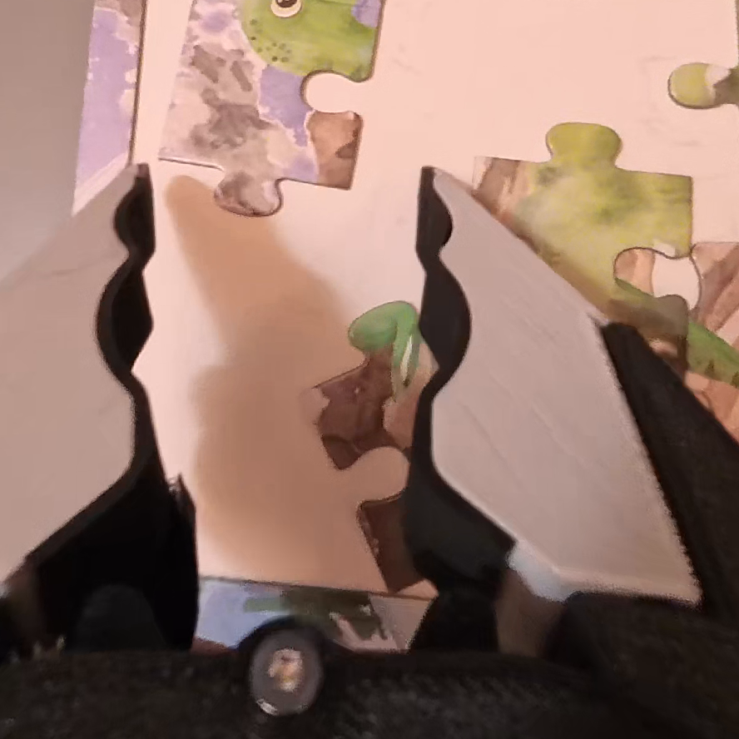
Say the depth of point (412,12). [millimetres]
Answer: 152
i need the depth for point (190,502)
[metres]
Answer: 0.155
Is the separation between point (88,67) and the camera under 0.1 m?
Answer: nope
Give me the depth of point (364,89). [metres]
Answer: 0.152
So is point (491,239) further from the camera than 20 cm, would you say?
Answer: nope
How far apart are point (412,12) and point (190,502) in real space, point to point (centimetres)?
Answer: 12.7
